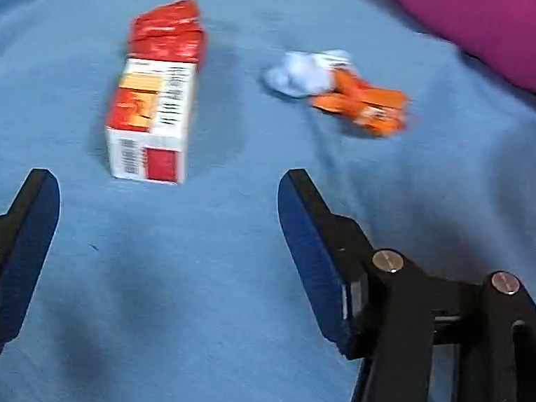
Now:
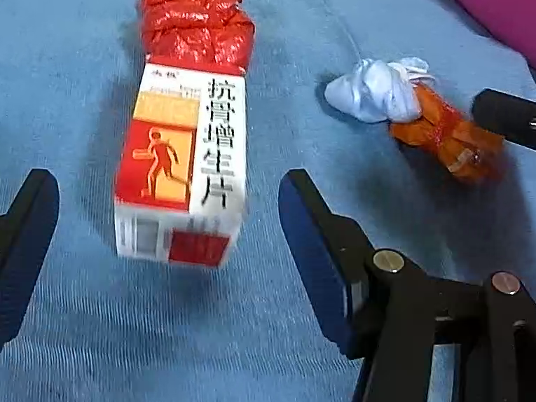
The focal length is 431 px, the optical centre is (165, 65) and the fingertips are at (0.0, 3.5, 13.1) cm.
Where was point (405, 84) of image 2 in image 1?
[322, 68]
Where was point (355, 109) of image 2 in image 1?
[284, 88]
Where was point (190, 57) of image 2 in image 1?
[158, 55]
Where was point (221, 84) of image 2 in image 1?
[176, 69]
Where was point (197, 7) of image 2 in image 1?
[167, 23]
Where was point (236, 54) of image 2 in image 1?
[191, 52]
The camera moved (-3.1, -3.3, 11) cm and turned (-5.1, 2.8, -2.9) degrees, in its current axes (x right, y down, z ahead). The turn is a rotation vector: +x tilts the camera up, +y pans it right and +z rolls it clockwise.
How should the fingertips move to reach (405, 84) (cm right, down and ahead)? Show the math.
Same point in image 1: (322, 68)
Lens distortion: too large to triangulate
Depth by eye ≈ 21.8 cm
Right of the camera ≈ 13.7 cm
Down from the camera ≈ 1.1 cm
From the fingertips = (right, down, depth) - fingertips = (13.7, 1.1, 21.8) - (0.0, 3.5, 13.1) = (13.7, -2.4, 8.7) cm
Between the fingers? no
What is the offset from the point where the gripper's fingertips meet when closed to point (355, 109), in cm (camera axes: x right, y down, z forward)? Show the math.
Same point in image 1: (284, 88)
Lens distortion: too large to triangulate
Depth by eye ≈ 22.7 cm
Right of the camera ≈ 10.8 cm
Down from the camera ≈ 2.5 cm
From the fingertips = (right, down, depth) - fingertips = (10.8, 2.5, 22.7) - (0.0, 3.5, 13.1) = (10.8, -1.0, 9.6) cm
Between the fingers? no
